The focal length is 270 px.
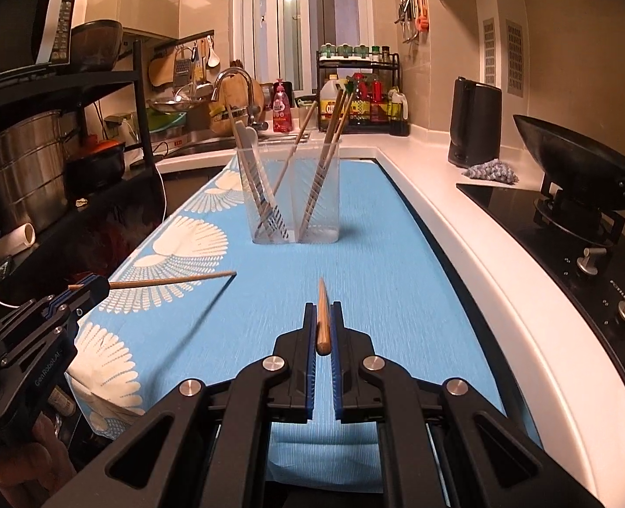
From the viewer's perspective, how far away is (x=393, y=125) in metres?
1.065

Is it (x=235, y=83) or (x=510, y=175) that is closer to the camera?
(x=510, y=175)

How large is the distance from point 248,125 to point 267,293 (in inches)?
44.11

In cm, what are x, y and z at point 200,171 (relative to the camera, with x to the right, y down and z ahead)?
(-40.6, -29.4, 87.7)

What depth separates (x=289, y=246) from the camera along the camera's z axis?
0.414 metres

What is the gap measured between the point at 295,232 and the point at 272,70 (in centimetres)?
129.0

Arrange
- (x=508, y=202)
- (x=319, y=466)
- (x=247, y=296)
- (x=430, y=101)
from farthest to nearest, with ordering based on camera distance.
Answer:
(x=430, y=101) > (x=508, y=202) > (x=247, y=296) > (x=319, y=466)

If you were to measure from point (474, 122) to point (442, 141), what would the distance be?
36.8 centimetres

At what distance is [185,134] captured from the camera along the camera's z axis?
124.3 cm

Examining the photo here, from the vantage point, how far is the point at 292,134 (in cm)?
123.0

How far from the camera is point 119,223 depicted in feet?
2.672

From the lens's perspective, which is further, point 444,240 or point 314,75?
point 314,75

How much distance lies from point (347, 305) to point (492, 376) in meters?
0.179

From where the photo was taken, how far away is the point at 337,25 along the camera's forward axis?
1065mm

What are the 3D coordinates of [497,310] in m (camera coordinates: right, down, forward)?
(0.180, 0.057, 0.213)

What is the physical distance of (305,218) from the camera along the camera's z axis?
15.95 inches

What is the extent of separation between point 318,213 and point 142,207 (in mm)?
865

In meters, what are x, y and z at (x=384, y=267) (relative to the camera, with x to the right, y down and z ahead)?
(0.098, 0.019, 0.357)

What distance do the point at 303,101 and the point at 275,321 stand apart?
1.302 m

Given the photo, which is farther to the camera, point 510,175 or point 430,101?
point 430,101

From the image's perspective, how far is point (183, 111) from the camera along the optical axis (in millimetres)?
1093

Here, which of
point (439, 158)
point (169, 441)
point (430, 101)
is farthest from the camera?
point (430, 101)

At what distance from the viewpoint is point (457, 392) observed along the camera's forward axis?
0.062m
